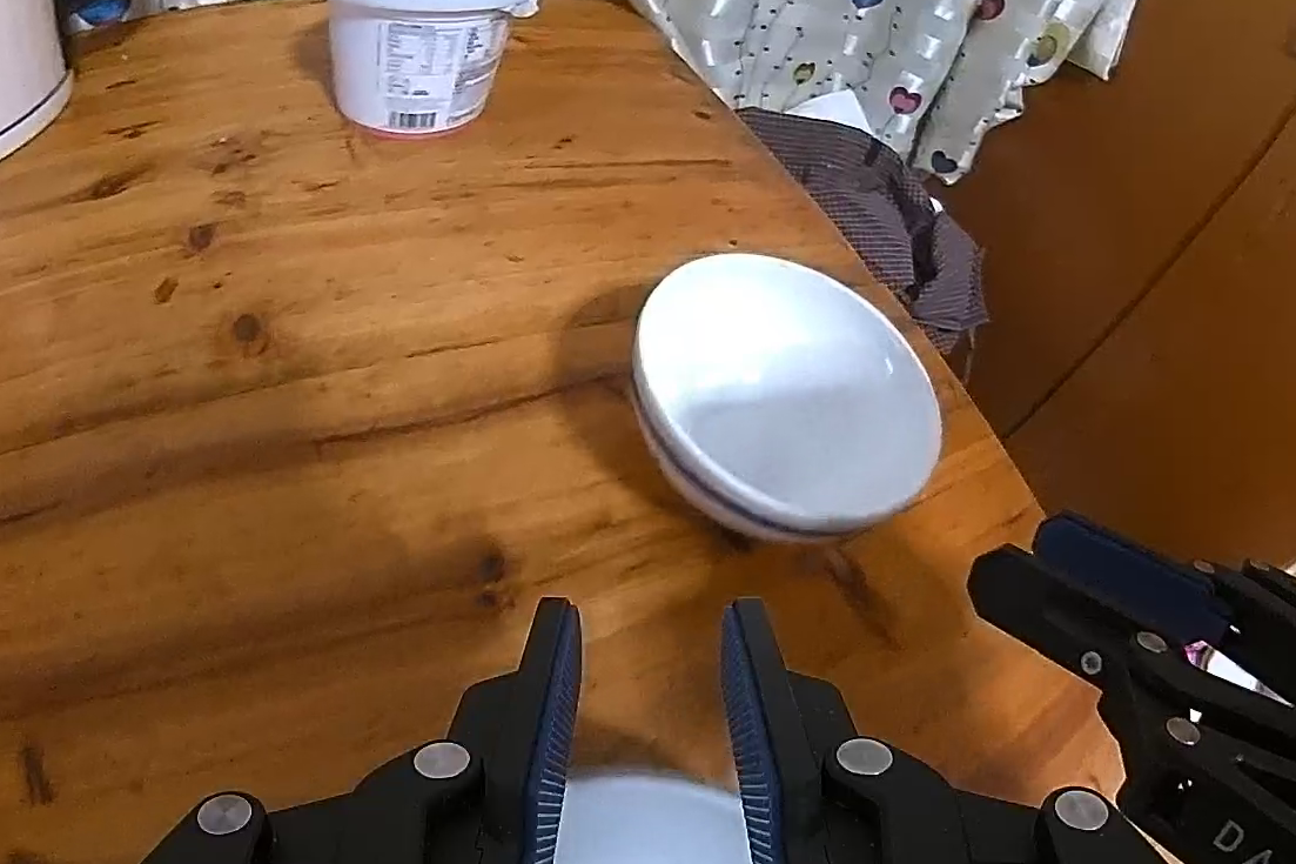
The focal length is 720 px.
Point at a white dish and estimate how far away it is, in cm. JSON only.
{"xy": [776, 383], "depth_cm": 27.4}
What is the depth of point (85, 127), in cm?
29.6
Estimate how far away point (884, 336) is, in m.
0.265
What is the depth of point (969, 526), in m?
0.304
